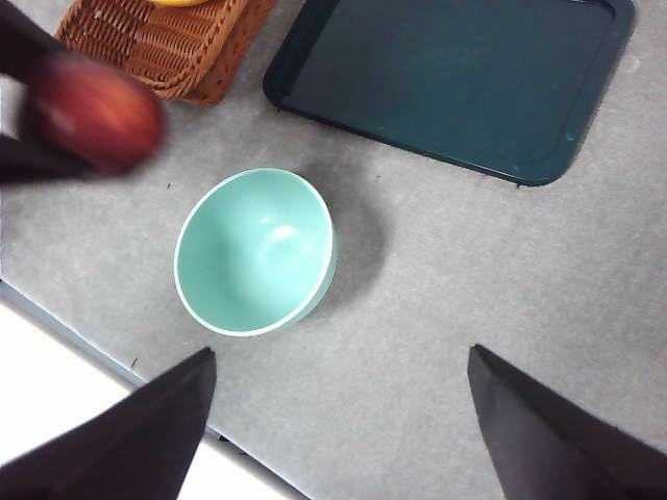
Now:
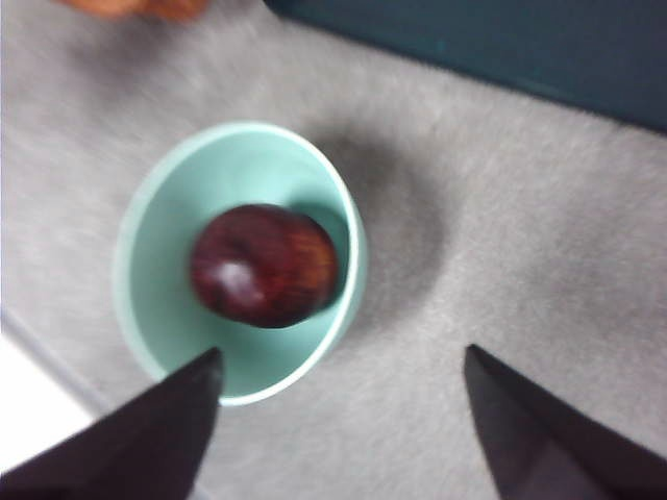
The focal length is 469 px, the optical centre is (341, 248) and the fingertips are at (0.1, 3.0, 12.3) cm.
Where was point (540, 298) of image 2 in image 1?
[442, 276]
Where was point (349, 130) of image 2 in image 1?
[323, 178]
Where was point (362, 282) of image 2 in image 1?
[332, 270]
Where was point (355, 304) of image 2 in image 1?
[327, 282]
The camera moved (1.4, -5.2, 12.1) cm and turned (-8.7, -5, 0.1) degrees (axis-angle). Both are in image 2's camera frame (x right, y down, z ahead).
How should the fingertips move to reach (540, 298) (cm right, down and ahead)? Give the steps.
In image 1: (442, 276)
Lens distortion: small
Without the rotation = (442, 276) rotated by (8.7, 5, -0.1) degrees = (486, 204)
Parallax in y = 204 - 298 = -94 px
Pixels from centre = 204 - 248 = -44 px
Depth = (focal length × move down - pixels from centre × move ahead) / parallax = (469 × (-5.2) - (-44) × 12.1) / (-94) = (-2438.8 - (-532.4)) / (-94) = -1906.4 / (-94) = 20.3 cm
Right of the camera = (x - centre x) × depth / focal length = (540 - 341) × 20.3 / 469 = 8.6 cm
Down from the camera = (y - centre y) × depth / focal length = (298 - 248) × 20.3 / 469 = 2.2 cm
From the fingertips = (right, down, depth) - fingertips = (8.6, 2.2, 20.3) - (0.1, 3.0, 12.3) = (8.5, -0.8, 8.0) cm
If I closed now, would that point be between the fingertips? no
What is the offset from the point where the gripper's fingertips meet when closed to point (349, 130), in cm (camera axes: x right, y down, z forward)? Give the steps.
In image 1: (323, 178)
Lens distortion: small
Without the rotation = (323, 178) rotated by (8.7, 5, -0.1) degrees = (364, 103)
Parallax in y = 103 - 130 = -27 px
Pixels from centre = 103 - 248 = -145 px
Depth = (focal length × move down - pixels from centre × move ahead) / parallax = (469 × (-5.2) - (-145) × 12.1) / (-27) = (-2438.8 - (-1754.5)) / (-27) = -684.3 / (-27) = 25.3 cm
Right of the camera = (x - centre x) × depth / focal length = (349 - 341) × 25.3 / 469 = 0.4 cm
Down from the camera = (y - centre y) × depth / focal length = (130 - 248) × 25.3 / 469 = -6.4 cm
From the fingertips = (right, down, depth) - fingertips = (0.4, -6.4, 25.3) - (0.1, 3.0, 12.3) = (0.3, -9.4, 13.0) cm
If I closed now, would that point be between the fingertips? no
